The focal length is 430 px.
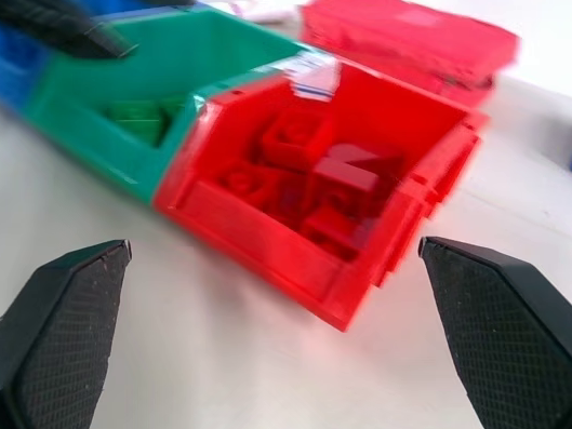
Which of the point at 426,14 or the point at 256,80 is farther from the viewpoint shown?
the point at 426,14

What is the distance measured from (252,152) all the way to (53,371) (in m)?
0.215

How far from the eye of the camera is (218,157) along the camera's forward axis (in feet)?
0.791

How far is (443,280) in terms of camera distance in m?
0.095

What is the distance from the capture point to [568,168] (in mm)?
405

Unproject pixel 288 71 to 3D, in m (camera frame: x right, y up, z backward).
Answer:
(0.001, 0.092, -0.279)

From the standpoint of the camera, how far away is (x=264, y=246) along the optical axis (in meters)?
0.213

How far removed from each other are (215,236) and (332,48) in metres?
0.334

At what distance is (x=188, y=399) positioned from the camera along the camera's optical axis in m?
0.170

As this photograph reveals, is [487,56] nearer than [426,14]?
Yes

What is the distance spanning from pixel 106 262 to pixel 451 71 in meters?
0.429

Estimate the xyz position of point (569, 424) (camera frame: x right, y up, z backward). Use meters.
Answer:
(0.039, -0.029, -0.060)

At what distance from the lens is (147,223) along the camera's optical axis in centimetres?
24.7

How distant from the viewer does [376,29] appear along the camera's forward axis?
46.4 cm

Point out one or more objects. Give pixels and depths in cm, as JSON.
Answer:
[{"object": "green brick", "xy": [138, 124], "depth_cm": 28.9}]

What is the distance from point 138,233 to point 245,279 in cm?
6.8

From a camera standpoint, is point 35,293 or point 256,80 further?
point 256,80

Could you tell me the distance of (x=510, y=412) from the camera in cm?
7.1
